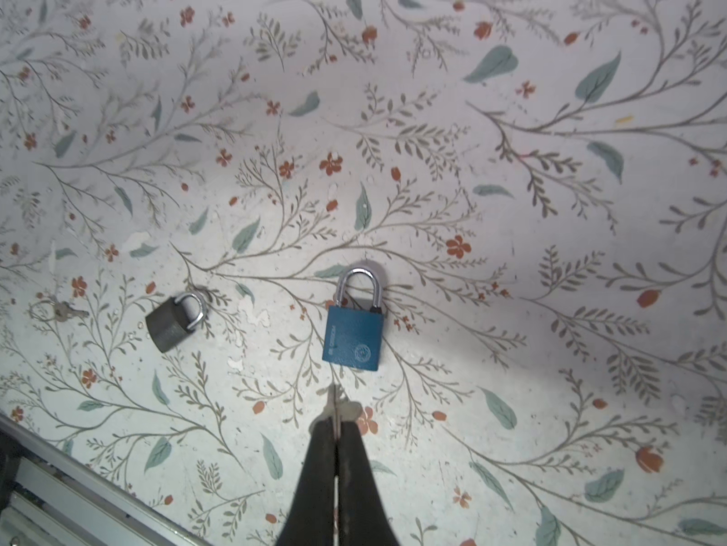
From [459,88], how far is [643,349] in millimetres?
181

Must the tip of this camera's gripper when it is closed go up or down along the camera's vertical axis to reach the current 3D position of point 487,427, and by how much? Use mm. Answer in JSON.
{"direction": "down", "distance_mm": 39}

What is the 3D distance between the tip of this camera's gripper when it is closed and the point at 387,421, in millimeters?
120

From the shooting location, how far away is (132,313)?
0.808 ft

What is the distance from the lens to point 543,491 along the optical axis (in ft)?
0.613

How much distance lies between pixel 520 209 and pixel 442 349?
95 millimetres

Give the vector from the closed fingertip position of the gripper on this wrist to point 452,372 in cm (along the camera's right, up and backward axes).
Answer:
(6.4, -1.0, -10.4)

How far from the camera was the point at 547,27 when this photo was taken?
20.2cm

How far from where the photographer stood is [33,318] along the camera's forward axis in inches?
10.48

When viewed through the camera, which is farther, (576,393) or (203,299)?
(203,299)

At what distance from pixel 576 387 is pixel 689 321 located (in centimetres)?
6.5

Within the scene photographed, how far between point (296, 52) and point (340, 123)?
0.231 ft

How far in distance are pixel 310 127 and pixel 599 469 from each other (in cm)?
27.0

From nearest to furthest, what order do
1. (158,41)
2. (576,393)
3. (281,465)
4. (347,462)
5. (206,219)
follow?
(347,462) → (576,393) → (281,465) → (206,219) → (158,41)

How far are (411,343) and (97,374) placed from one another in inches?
10.66

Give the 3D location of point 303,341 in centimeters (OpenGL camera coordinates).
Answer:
(-4.4, -4.6, -21.8)

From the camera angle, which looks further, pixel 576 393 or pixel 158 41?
pixel 158 41

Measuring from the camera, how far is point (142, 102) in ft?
0.850

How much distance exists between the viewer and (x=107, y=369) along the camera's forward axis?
0.811 feet

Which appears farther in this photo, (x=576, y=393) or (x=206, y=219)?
(x=206, y=219)

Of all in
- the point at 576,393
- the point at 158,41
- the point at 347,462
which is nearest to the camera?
the point at 347,462

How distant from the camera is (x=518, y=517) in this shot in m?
0.188

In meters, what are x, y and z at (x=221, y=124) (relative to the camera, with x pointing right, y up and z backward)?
(-0.119, 0.116, -0.242)

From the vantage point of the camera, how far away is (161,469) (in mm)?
232

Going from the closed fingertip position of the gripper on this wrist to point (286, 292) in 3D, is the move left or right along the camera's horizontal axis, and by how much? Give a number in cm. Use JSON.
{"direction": "left", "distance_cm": 4.8}

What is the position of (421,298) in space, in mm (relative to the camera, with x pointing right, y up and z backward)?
(37, -16, -206)

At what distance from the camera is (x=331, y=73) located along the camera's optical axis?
227 millimetres
